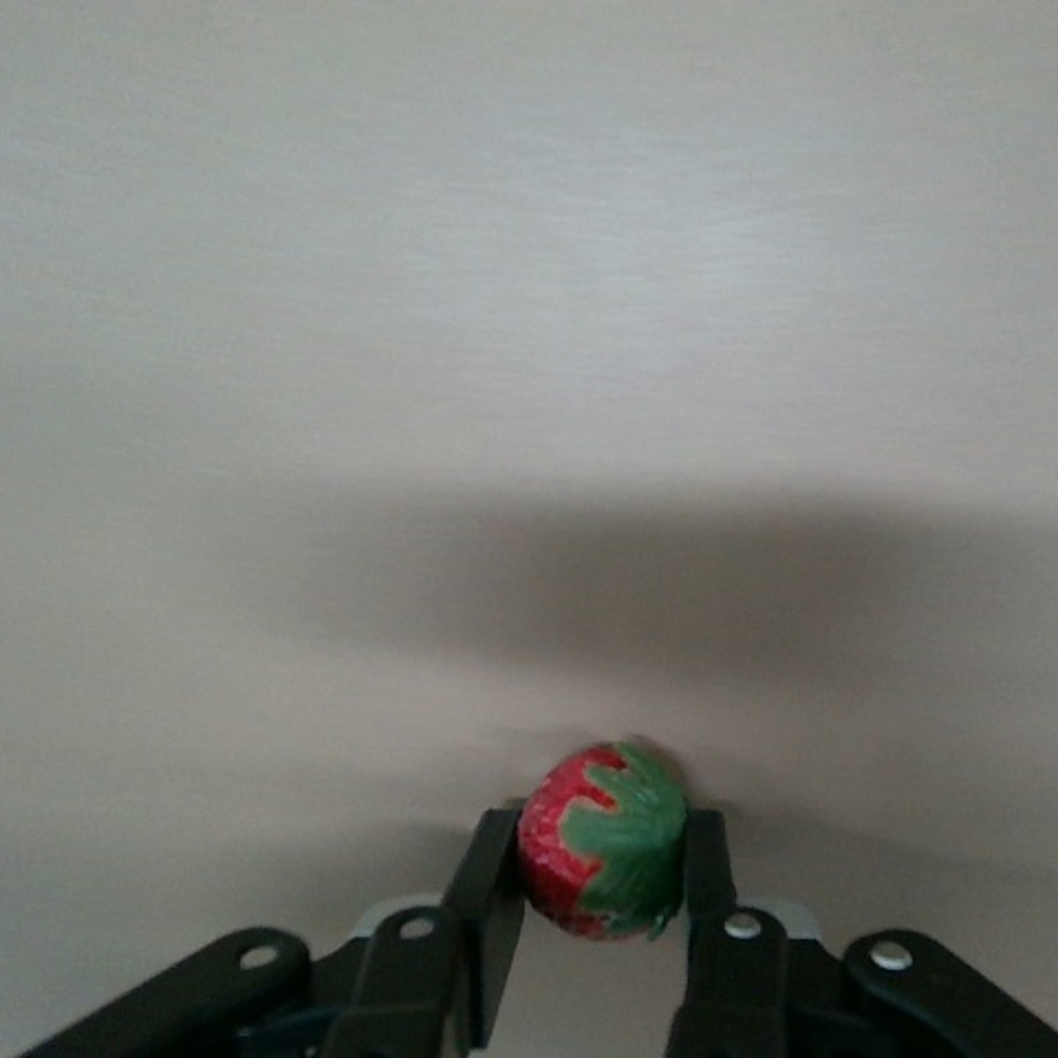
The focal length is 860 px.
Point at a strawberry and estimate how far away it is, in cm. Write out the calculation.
Pixel: (605, 821)
Opposite edges: (602, 743), (602, 937)
Apparent size = 937 - 743 = 194 px
Physical size ≈ 3.1 cm
Distance from the camera = focal length · physical size / apparent size = 860 · 3.1 / 194 = 13.7 cm
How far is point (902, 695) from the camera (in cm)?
15.3
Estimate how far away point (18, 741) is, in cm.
16.4
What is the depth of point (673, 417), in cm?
14.9
